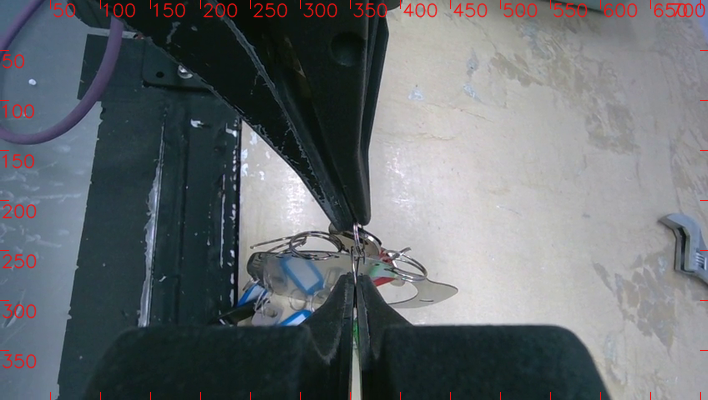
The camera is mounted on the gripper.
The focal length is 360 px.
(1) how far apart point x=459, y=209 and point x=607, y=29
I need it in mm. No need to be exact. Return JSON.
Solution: {"value_mm": 396}
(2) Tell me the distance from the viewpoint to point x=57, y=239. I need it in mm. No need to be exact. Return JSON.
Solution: {"value_mm": 265}
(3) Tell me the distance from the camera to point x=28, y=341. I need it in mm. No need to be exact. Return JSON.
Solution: {"value_mm": 243}
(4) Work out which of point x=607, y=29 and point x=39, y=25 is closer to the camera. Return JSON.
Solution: {"value": "point x=39, y=25"}
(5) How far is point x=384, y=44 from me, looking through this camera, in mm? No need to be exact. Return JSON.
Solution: {"value_mm": 140}
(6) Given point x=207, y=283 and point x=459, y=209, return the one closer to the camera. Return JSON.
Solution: {"value": "point x=207, y=283"}
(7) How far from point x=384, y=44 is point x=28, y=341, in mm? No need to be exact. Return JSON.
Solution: {"value_mm": 299}
